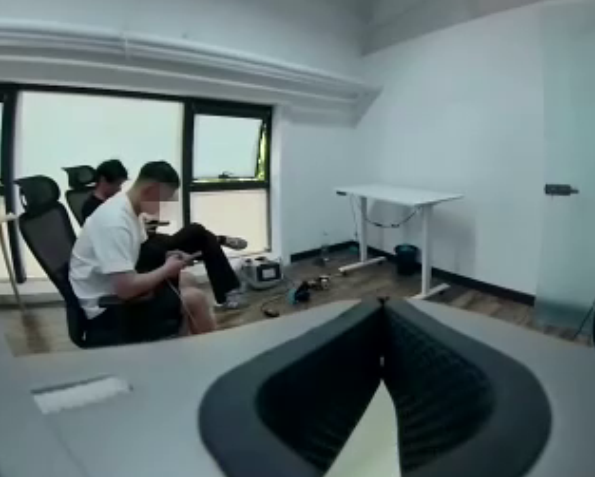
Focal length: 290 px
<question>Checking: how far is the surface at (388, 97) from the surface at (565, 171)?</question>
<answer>around 198.1 cm</answer>
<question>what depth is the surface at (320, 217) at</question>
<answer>around 338.8 cm</answer>
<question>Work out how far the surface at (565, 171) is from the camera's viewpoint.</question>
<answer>around 126.9 cm</answer>
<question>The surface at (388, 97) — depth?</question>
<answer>around 270.5 cm</answer>
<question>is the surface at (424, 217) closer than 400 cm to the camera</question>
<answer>yes</answer>
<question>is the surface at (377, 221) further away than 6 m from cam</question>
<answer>no</answer>
